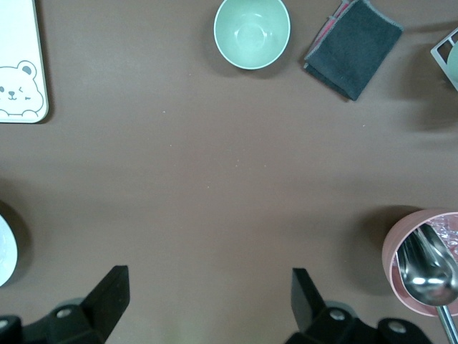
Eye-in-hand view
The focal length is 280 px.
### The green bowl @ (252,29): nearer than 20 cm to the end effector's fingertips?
No

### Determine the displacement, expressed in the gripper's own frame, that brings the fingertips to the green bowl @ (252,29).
Right by 5.1 cm, up by 27.0 cm, forward by 34.4 cm

